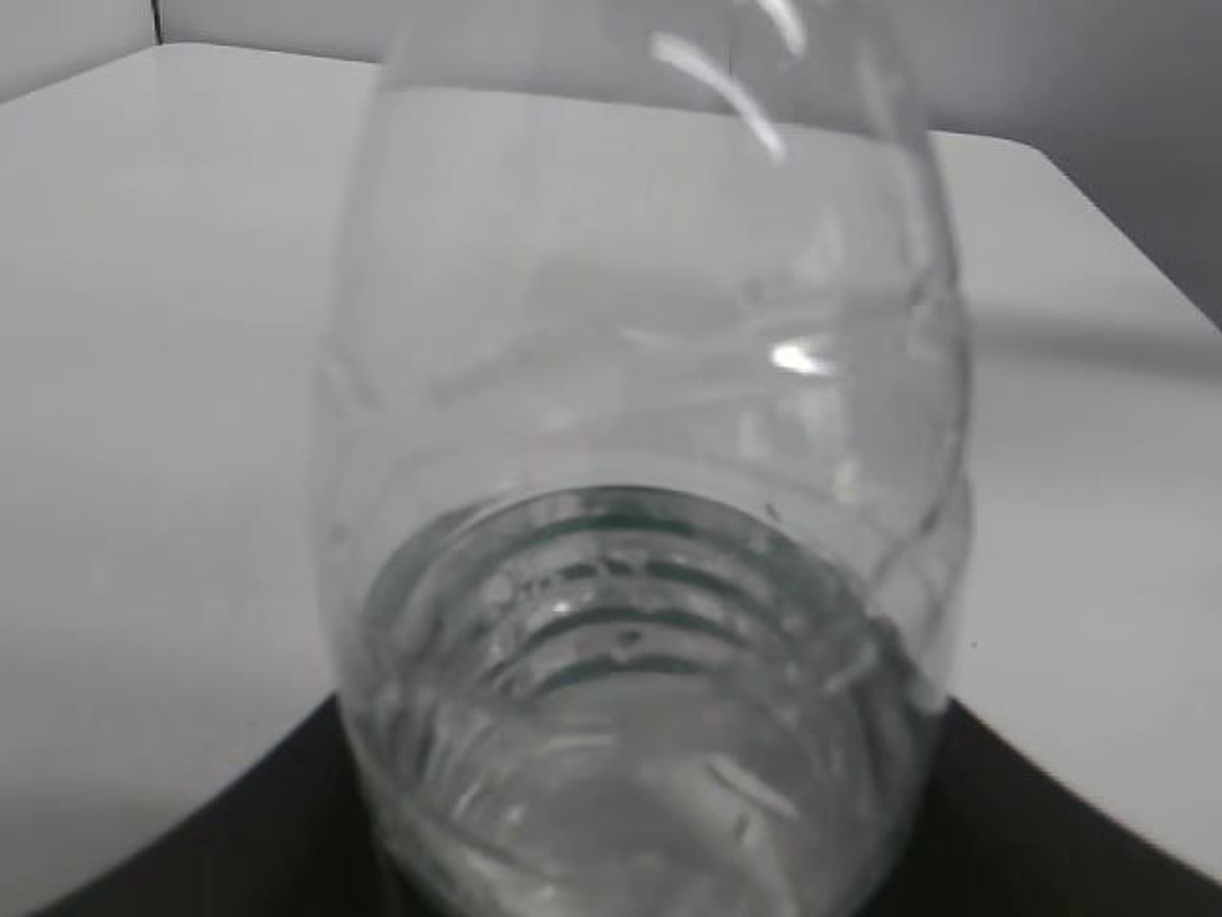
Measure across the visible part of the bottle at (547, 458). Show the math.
True size ≈ 20.1 cm
Endpoints: (316, 458), (963, 458)
Size in the image = 963 - 316 = 647 px
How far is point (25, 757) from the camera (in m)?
0.17
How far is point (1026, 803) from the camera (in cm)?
8.0
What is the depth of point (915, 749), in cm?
9.2
